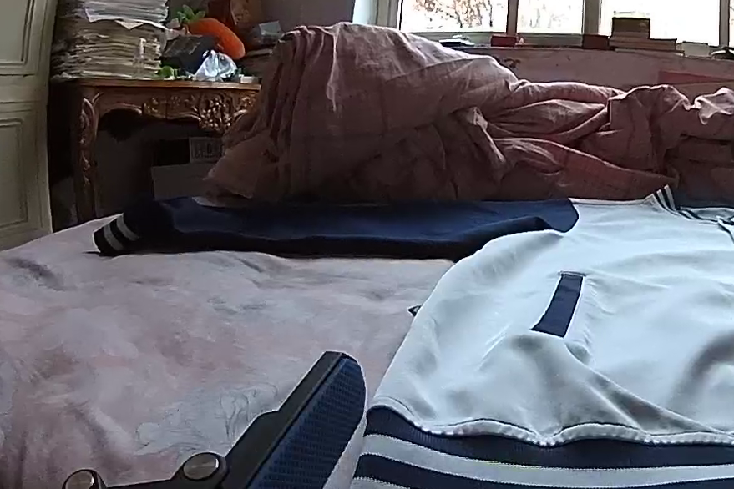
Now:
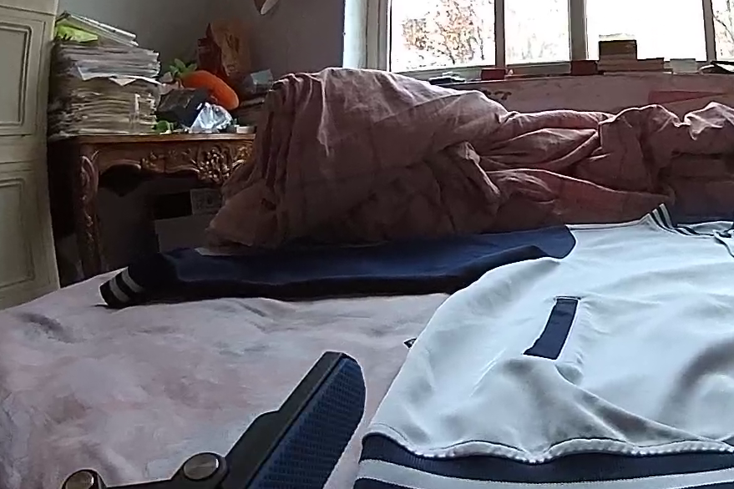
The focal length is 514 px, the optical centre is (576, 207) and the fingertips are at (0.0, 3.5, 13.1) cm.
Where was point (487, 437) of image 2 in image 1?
[496, 416]
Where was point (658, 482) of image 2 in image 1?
[671, 473]
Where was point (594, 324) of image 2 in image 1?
[599, 303]
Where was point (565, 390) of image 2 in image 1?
[578, 372]
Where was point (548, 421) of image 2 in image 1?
[559, 403]
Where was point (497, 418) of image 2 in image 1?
[505, 396]
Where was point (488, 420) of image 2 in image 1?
[497, 398]
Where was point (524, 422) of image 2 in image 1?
[534, 402]
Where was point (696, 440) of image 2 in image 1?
[708, 431]
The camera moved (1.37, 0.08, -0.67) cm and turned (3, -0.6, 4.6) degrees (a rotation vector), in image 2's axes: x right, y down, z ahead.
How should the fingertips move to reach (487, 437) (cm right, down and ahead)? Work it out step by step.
Same point in image 1: (496, 416)
Lens distortion: too large to triangulate
Estimated depth ≈ 19.1 cm
Right of the camera ≈ -3.6 cm
Down from the camera ≈ 9.3 cm
Offset = (right, down, depth) - fingertips = (-3.6, 9.3, 19.1) - (0.0, 3.5, 13.1) = (-3.6, 5.8, 6.0) cm
Would closing now pinch that exact spot? no
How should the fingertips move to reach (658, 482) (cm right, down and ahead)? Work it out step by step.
Same point in image 1: (671, 473)
Lens distortion: too large to triangulate
Estimated depth ≈ 16.4 cm
Right of the camera ≈ 2.9 cm
Down from the camera ≈ 9.9 cm
Offset = (right, down, depth) - fingertips = (2.9, 9.9, 16.4) - (0.0, 3.5, 13.1) = (2.9, 6.4, 3.3) cm
Would closing now pinch that exact spot? no
